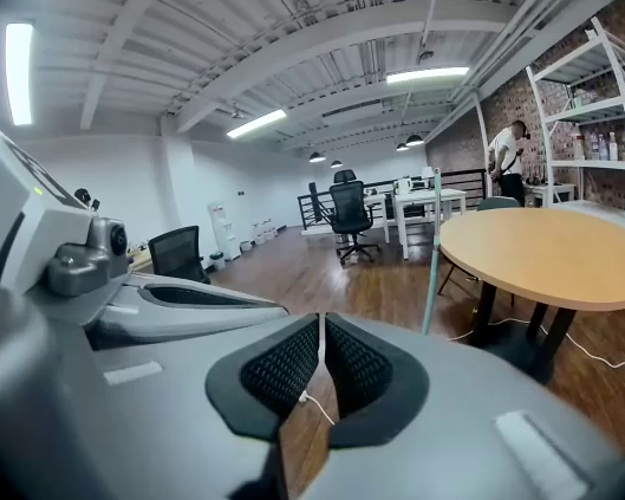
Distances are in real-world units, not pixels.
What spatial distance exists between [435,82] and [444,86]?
211mm

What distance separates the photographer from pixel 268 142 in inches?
197.67

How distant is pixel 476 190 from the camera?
2.957 meters

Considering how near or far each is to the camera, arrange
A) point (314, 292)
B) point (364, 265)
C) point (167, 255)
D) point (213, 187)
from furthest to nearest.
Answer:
point (213, 187) → point (364, 265) → point (314, 292) → point (167, 255)

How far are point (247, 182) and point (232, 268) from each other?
2475mm

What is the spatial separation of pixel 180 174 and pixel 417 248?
403.7 centimetres

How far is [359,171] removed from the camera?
5531 millimetres

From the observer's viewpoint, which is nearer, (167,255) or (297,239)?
(167,255)

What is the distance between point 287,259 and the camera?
120.63 inches

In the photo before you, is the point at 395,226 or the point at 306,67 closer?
the point at 306,67

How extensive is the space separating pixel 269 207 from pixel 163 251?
4.269m

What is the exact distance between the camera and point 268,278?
2.495m

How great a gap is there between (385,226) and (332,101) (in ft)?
9.067

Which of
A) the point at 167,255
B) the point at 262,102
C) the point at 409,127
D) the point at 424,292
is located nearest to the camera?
the point at 167,255

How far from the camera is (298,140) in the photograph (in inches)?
201.70

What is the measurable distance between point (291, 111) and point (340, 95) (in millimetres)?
1148

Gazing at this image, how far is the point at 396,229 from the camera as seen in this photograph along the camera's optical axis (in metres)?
3.337

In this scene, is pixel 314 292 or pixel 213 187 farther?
pixel 213 187

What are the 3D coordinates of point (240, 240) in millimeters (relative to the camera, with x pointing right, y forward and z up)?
(-1773, 4258, 209)

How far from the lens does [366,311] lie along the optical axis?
145.9 cm

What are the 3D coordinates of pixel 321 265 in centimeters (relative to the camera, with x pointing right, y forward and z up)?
(13.4, 256.7, -22.3)

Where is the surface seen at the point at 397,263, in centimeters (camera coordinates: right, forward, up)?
(106.0, 209.9, -18.0)

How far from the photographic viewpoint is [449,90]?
7.615 ft
